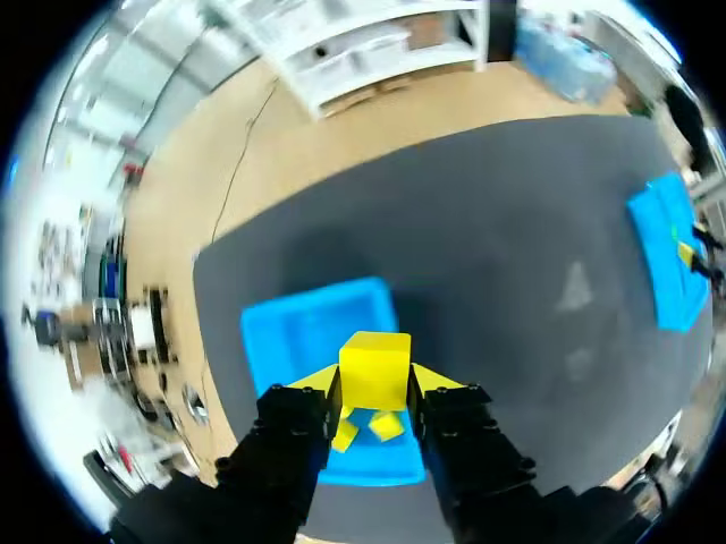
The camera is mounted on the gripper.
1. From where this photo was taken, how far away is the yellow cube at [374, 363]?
Roughly 0.105 metres from the viewpoint.
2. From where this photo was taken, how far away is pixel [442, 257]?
Roughly 0.269 metres from the viewpoint.
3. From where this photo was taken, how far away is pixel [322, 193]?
Roughly 0.312 metres from the viewpoint.
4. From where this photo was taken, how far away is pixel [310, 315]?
Roughly 0.297 metres from the viewpoint.
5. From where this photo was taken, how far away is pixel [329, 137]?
Roughly 1.162 metres from the viewpoint.
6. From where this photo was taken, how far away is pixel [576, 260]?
Roughly 0.227 metres from the viewpoint.
